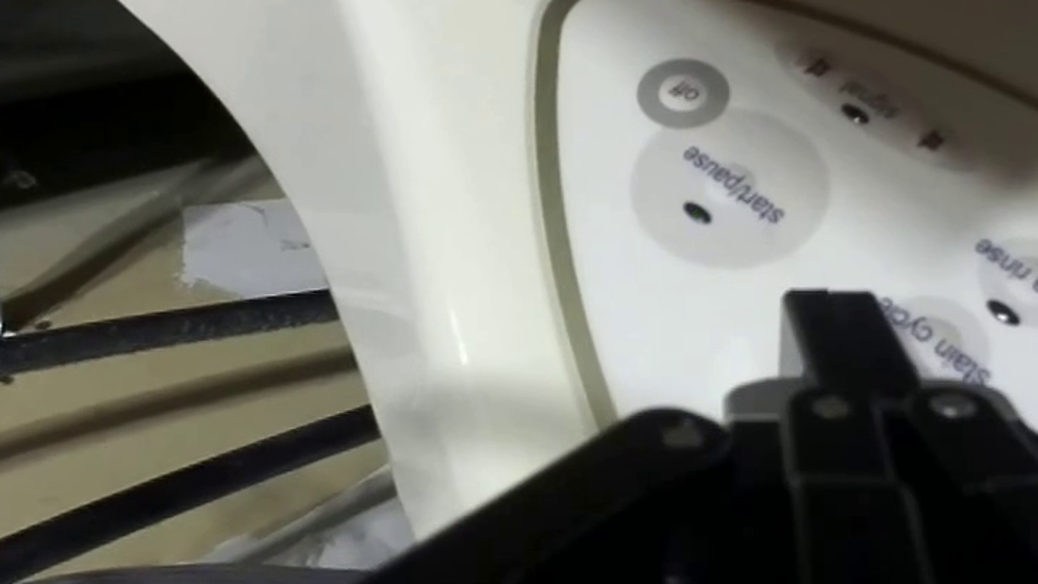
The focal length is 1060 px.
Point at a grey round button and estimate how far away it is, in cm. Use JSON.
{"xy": [679, 86], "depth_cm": 21.8}
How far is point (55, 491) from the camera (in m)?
0.549
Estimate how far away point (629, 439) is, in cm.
11.9
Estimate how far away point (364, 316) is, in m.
0.237
